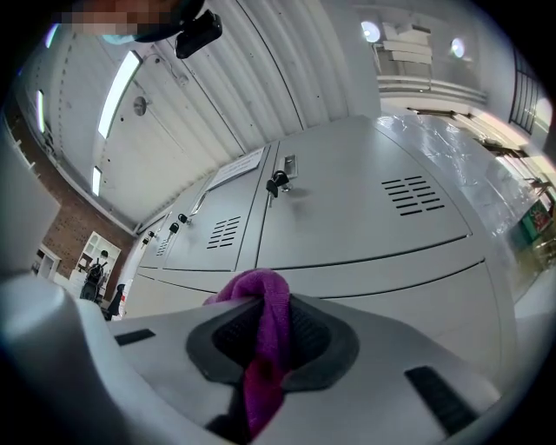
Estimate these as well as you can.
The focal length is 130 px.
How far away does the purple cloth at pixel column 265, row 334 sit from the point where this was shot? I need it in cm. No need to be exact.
about 8 centimetres
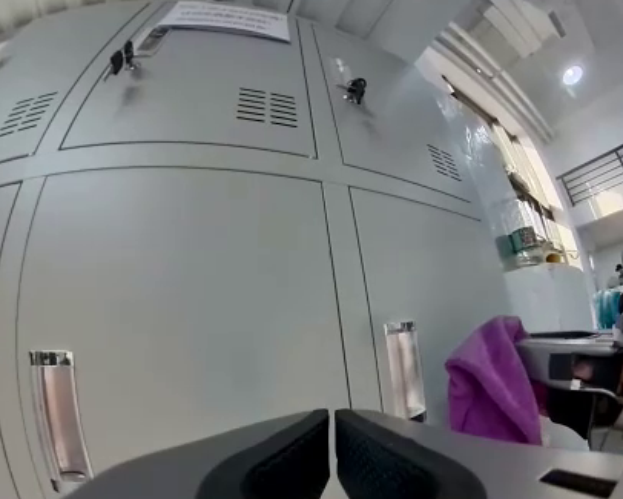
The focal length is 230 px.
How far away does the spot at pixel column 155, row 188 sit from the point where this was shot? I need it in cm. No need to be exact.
about 18 centimetres
